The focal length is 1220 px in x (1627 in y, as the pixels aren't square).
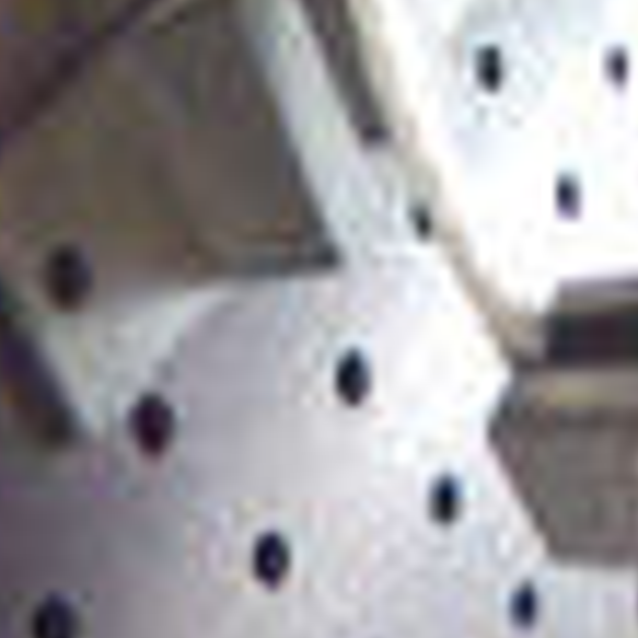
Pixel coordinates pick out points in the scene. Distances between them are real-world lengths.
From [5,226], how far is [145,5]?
0.032 meters

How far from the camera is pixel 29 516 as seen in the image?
0.149m

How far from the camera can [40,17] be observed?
0.151 meters

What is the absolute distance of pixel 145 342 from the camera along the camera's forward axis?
0.512 ft

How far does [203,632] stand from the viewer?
16.5cm

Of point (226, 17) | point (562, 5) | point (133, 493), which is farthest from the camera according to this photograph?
point (562, 5)

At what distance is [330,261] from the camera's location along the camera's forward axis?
0.146 m

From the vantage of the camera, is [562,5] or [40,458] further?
[562,5]

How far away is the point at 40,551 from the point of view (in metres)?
0.150

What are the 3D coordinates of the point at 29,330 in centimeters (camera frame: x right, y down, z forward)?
(-3.5, 0.1, 14.7)

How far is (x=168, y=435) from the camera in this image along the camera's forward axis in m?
0.166

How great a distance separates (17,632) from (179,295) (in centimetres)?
3.9

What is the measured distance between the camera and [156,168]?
15.7 cm

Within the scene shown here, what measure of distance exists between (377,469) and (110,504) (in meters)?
0.045

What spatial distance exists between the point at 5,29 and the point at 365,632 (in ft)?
0.280

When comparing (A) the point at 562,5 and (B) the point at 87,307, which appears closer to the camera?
(B) the point at 87,307

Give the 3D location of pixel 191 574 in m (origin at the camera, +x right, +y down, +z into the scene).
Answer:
(-0.017, 0.026, 0.164)

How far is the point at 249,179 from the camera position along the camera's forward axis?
0.149 meters

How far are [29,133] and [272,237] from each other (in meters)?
0.032

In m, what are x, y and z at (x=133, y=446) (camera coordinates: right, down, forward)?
(-0.024, 0.013, 0.159)

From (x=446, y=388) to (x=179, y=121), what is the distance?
2.40 inches

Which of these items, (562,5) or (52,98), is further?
(562,5)

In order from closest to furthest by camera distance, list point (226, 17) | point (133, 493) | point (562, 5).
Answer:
1. point (226, 17)
2. point (133, 493)
3. point (562, 5)
